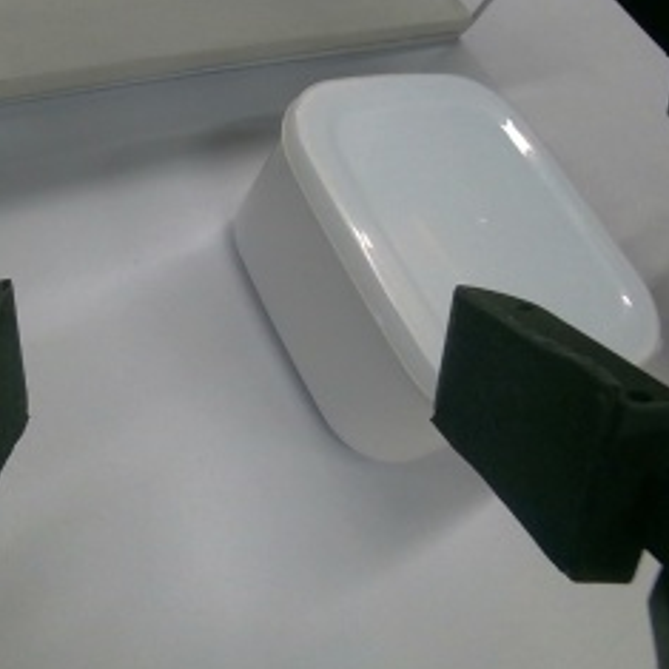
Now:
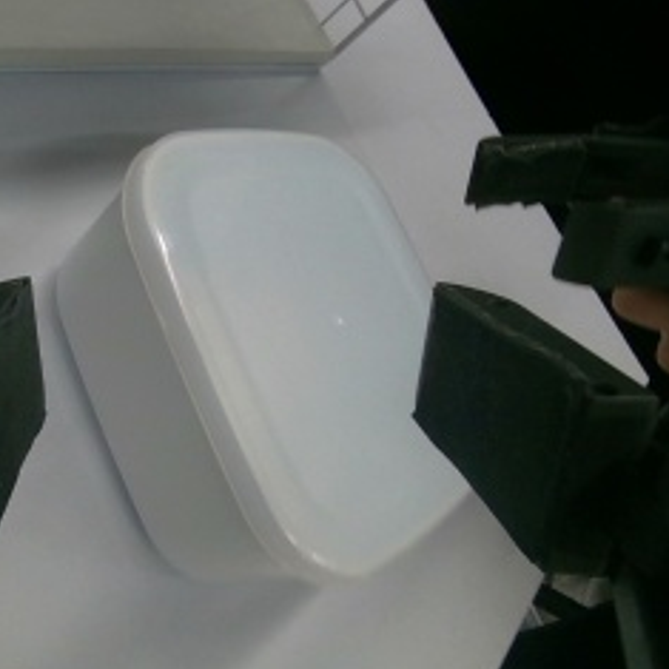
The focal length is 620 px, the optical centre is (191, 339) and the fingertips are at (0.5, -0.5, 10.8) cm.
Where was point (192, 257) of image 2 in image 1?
[344, 173]
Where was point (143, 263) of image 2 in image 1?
[307, 187]
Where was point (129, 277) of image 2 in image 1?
[293, 200]
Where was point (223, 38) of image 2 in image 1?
[359, 21]
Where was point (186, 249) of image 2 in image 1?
[338, 166]
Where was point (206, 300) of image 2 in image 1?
[359, 206]
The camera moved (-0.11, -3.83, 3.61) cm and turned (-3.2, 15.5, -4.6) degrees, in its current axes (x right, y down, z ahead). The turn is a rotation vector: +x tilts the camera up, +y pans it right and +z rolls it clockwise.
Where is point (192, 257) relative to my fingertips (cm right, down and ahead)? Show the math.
Match in image 1: (344, 173)
Lens distortion: small
Corrected for the turn = (344, 173) rotated by (3.2, -15.5, 4.6) degrees = (188, 147)
Parallax in y = 147 − 257 = -110 px
Pixels from centre = 147 − 339 = -192 px
Depth = (focal length × move down − pixels from centre × move ahead) / parallax = (620 × (-3.83) − (-192) × 3.61) / (-110) = (-2374.6 − (-693.12)) / (-110) = -1681.48 / (-110) = 15.3 cm
Right of the camera = (x − centre x) × depth / focal length = (192 − 191) × 15.3 / 620 = 0.0 cm
Down from the camera = (y − centre y) × depth / focal length = (257 − 339) × 15.3 / 620 = -2.0 cm
From the fingertips = (right, down, depth) − fingertips = (0.0, -2.0, 15.3) − (0.5, -0.5, 10.8) = (-0.5, -1.5, 4.5) cm
Between the fingers? no
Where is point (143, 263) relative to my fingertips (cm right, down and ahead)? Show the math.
Match in image 1: (307, 187)
Lens distortion: small
Corrected for the turn = (307, 187) rotated by (3.2, -15.5, 4.6) degrees = (152, 155)
Parallax in y = 155 − 263 = -108 px
Pixels from centre = 155 − 339 = -184 px
Depth = (focal length × move down − pixels from centre × move ahead) / parallax = (620 × (-3.83) − (-184) × 3.61) / (-108) = (-2374.6 − (-664.24)) / (-108) = -1710.36 / (-108) = 15.8 cm
Right of the camera = (x − centre x) × depth / focal length = (143 − 191) × 15.8 / 620 = -1.2 cm
Down from the camera = (y − centre y) × depth / focal length = (263 − 339) × 15.8 / 620 = -1.9 cm
From the fingertips = (right, down, depth) − fingertips = (-1.2, -1.9, 15.8) − (0.5, -0.5, 10.8) = (-1.7, -1.4, 5.0) cm
Between the fingers? no
